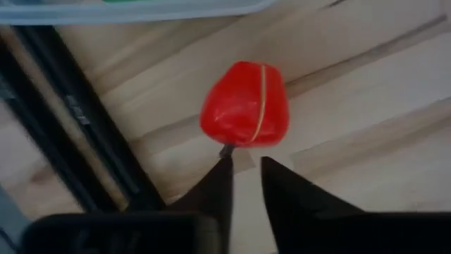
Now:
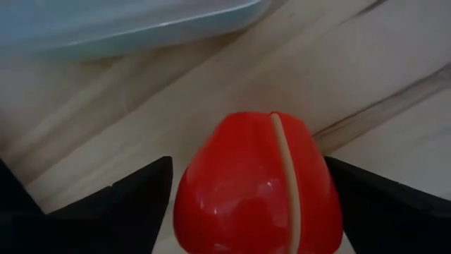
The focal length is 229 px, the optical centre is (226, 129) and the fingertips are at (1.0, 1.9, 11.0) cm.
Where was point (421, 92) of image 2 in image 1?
[360, 62]
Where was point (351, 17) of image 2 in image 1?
[323, 8]
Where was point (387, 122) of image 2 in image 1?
[336, 78]
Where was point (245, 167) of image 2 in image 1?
[242, 93]
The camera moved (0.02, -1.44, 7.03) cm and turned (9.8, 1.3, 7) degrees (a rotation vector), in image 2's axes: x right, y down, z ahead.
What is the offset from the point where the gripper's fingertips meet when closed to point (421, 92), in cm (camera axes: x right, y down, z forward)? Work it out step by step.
Same point in image 1: (360, 62)
Lens distortion: small
Without the rotation = (360, 62) rotated by (-9.8, -1.3, -7) degrees = (342, 89)
Parallax in x = 342 − 421 = -79 px
Pixels from centre = 342 − 226 = 116 px
Depth = (focal length × move right − pixels from centre × move ahead) ÷ parallax = (229 × 0.02 − 116 × 7.03) ÷ (-79) = (4.58 − 815.48) ÷ (-79) = -810.9 ÷ (-79) = 10.3 cm
Right of the camera = (x − centre x) × depth ÷ focal length = (421 − 226) × 10.3 ÷ 229 = 8.8 cm
Down from the camera = (y − centre y) × depth ÷ focal length = (92 − 129) × 10.3 ÷ 229 = -1.7 cm
From the fingertips = (right, down, depth) − fingertips = (8.8, -1.7, 10.3) − (1.0, 1.9, 11.0) = (7.8, -3.6, -0.7) cm
Between the fingers? no
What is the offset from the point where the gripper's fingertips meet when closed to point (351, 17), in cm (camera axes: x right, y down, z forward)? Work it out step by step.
Same point in image 1: (323, 8)
Lens distortion: small
Without the rotation = (323, 8) rotated by (-9.8, -1.3, -7) degrees = (298, 46)
Parallax in x = 298 − 351 = -53 px
Pixels from centre = 298 − 226 = 72 px
Depth = (focal length × move right − pixels from centre × move ahead) ÷ parallax = (229 × 0.02 − 72 × 7.03) ÷ (-53) = (4.58 − 506.16) ÷ (-53) = -501.58 ÷ (-53) = 9.5 cm
Right of the camera = (x − centre x) × depth ÷ focal length = (351 − 226) × 9.5 ÷ 229 = 5.2 cm
Down from the camera = (y − centre y) × depth ÷ focal length = (17 − 129) × 9.5 ÷ 229 = -4.6 cm
From the fingertips = (right, down, depth) − fingertips = (5.2, -4.6, 9.5) − (1.0, 1.9, 11.0) = (4.2, -6.5, -1.5) cm
Between the fingers? no
